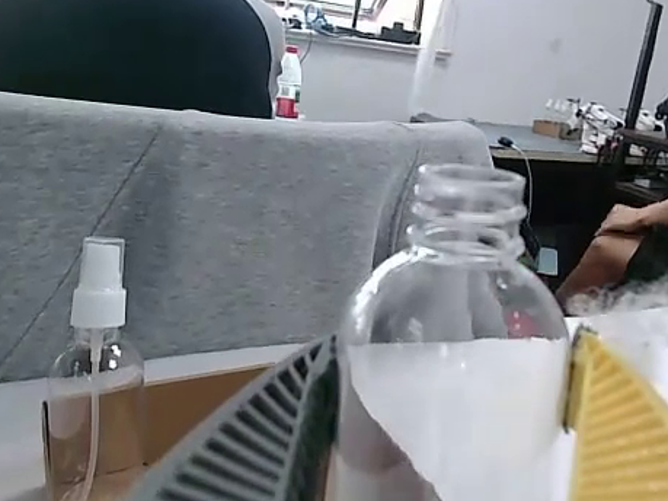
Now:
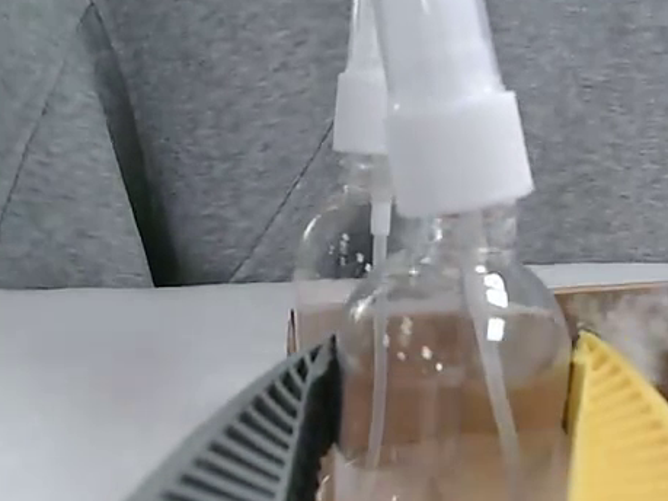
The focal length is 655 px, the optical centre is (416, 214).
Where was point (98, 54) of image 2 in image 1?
out of view
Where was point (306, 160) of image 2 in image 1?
[47, 298]
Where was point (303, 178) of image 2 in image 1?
[46, 308]
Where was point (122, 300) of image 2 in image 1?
out of view
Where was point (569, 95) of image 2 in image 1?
[230, 250]
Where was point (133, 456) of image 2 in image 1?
out of view
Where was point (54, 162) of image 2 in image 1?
out of view
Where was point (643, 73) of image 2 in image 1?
[275, 235]
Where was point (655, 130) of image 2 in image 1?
[287, 266]
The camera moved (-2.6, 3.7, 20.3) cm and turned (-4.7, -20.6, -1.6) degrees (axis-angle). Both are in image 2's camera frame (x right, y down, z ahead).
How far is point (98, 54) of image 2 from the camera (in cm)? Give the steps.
Match in image 1: out of view, so can't triangulate
Estimated depth ≈ 28.2 cm
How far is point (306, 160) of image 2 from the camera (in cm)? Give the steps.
Match in image 1: (47, 298)
Lens distortion: small
With the camera's turn undone = (47, 298) rotated by (4.7, 20.6, 1.6) degrees = (315, 231)
Parallax in y = 231 − 160 = 71 px
Pixels from centre = 231 − 214 = 17 px
Depth = (focal length × move down − pixels from centre × move ahead) / parallax = (655 × 3.7 − 17 × 20.3) / 71 = (2423.5 − 345.1) / 71 = 2078.4 / 71 = 29.3 cm
